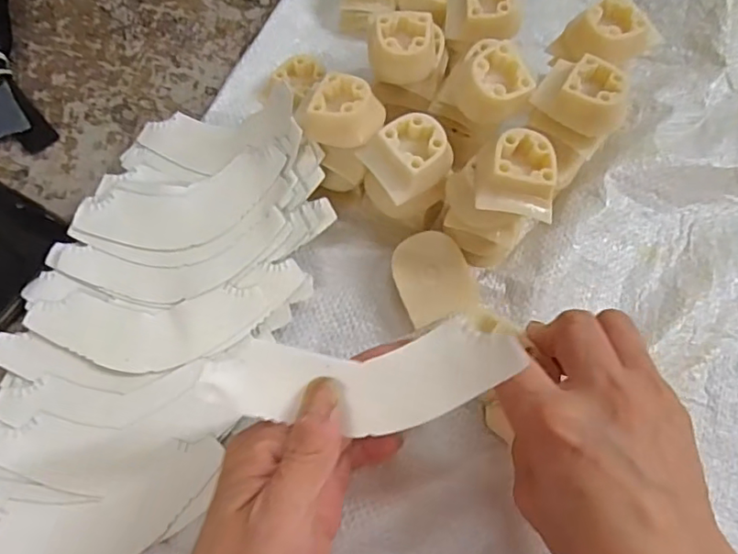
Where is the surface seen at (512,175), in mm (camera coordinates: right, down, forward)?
(67, -47, 262)

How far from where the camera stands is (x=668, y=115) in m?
0.35

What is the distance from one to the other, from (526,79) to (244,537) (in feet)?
0.82

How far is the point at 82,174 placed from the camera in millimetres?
338

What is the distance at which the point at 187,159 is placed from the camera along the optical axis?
321 millimetres

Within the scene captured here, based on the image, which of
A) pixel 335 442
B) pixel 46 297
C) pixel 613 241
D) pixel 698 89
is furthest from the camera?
pixel 698 89

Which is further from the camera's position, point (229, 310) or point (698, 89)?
point (698, 89)

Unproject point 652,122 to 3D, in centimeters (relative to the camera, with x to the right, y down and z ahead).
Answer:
(18.0, -9.8, 35.5)

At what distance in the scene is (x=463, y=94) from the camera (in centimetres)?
29.5

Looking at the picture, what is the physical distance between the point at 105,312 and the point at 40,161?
0.396 feet

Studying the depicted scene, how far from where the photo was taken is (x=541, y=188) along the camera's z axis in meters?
0.26

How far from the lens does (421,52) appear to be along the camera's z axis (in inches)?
12.42

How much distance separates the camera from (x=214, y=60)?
37.8cm

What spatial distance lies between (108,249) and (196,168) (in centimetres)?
6.5

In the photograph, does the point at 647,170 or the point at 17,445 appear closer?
the point at 17,445

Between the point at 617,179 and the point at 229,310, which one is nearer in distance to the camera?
the point at 229,310

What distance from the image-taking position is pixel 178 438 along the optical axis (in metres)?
0.27

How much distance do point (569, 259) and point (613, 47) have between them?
0.385 ft

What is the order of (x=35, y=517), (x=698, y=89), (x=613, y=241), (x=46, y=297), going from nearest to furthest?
(x=35, y=517), (x=46, y=297), (x=613, y=241), (x=698, y=89)

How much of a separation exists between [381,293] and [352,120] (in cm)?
9.5

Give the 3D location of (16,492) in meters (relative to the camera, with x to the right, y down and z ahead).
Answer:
(-0.163, 0.100, 0.259)

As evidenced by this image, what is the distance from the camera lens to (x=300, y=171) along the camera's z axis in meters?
0.30

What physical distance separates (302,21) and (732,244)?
31.2 cm
